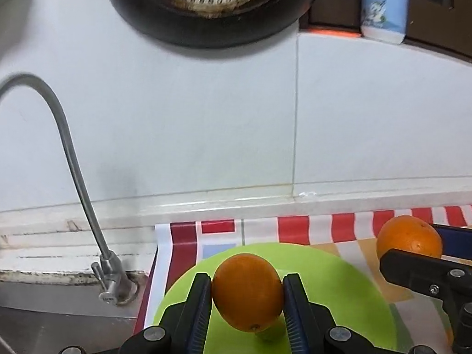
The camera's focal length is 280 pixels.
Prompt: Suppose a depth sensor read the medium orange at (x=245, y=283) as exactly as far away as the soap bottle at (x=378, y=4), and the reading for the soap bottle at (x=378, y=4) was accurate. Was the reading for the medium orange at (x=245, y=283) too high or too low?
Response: too high

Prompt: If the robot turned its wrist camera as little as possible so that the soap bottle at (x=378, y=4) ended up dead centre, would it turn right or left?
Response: right

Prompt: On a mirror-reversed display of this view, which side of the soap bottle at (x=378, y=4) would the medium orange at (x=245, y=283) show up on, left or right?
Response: right

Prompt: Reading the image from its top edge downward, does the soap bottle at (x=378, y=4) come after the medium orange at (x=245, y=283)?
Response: no

